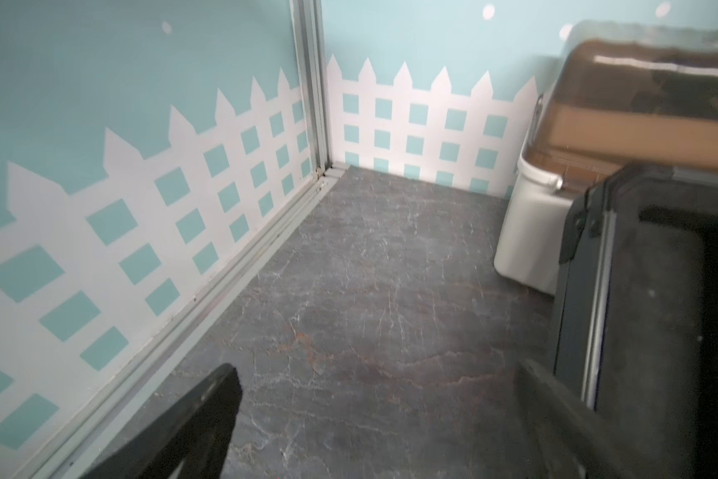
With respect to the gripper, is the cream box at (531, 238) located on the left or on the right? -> right
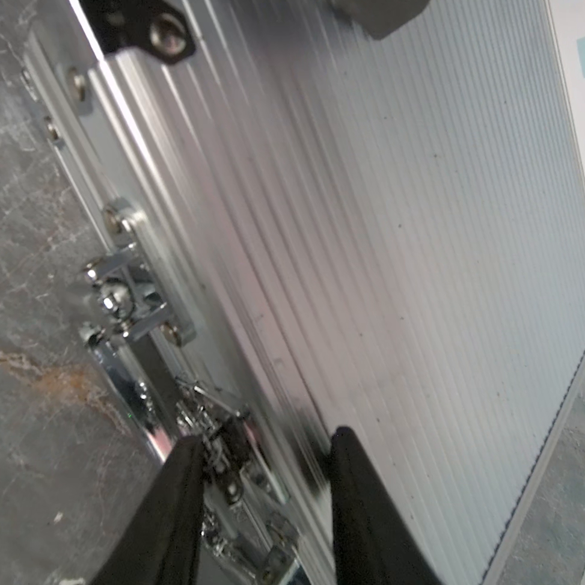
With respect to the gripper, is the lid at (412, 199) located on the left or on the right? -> right
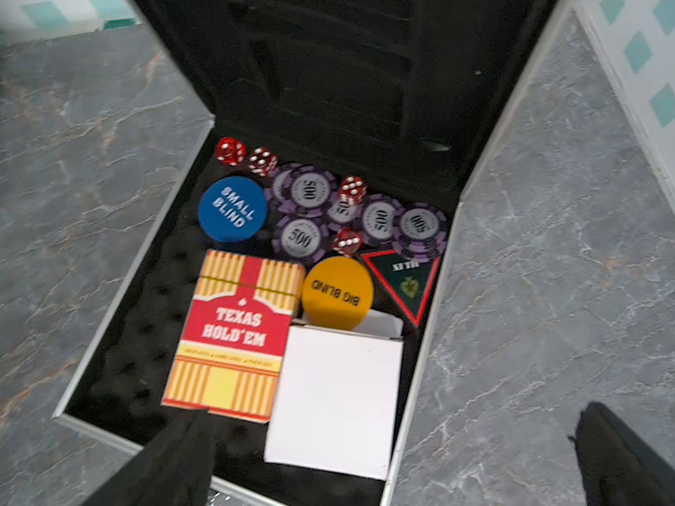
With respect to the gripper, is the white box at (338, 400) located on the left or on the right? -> left
